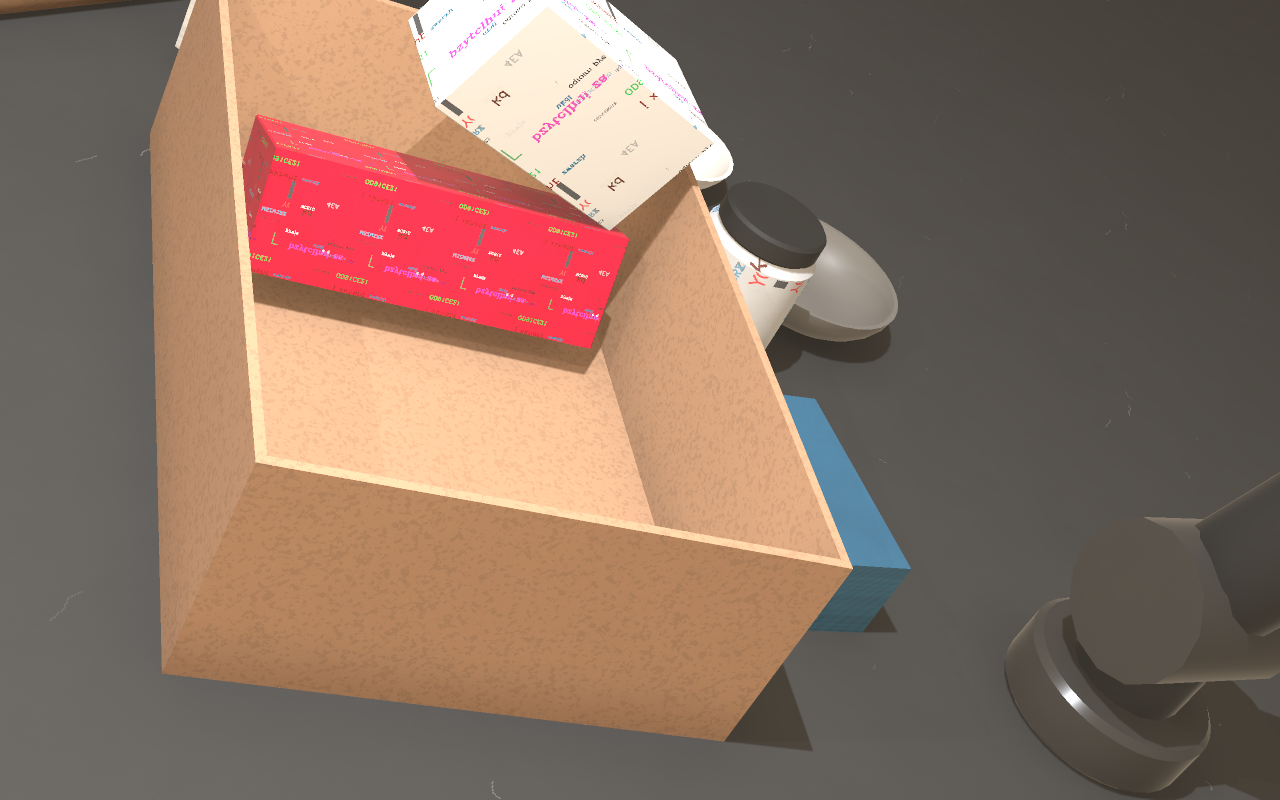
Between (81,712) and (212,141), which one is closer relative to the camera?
(81,712)

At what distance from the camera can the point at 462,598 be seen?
2.299ft

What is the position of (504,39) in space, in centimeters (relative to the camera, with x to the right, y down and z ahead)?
(-6.4, -17.1, 83.0)

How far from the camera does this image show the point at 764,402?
82.5cm

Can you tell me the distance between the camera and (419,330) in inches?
36.75

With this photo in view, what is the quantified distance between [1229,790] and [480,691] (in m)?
0.454

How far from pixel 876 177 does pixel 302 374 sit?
2.035ft

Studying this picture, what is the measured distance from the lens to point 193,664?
69.3cm

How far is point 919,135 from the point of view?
4.762ft

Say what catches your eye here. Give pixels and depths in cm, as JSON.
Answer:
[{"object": "box", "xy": [424, 234], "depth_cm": 89.3}]

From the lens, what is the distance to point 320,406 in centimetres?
85.1

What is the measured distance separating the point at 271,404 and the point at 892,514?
372mm

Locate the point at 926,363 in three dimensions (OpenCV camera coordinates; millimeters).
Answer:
(191, -24, 1164)

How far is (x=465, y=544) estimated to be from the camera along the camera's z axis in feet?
2.230

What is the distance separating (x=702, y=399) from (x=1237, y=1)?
1.652 meters

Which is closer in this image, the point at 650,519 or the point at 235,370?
the point at 235,370

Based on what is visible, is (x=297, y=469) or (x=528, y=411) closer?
(x=297, y=469)

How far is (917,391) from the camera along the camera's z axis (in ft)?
3.710
